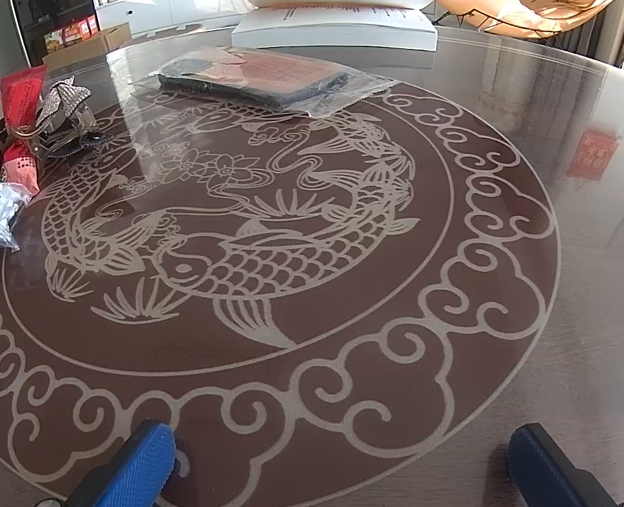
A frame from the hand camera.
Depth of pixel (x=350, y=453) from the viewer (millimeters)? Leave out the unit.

106

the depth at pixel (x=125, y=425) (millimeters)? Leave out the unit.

114

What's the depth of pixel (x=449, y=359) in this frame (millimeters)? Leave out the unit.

126

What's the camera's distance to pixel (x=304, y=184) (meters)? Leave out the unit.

0.20

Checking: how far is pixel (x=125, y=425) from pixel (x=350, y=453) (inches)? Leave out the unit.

3

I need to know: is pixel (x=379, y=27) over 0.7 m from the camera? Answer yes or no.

No

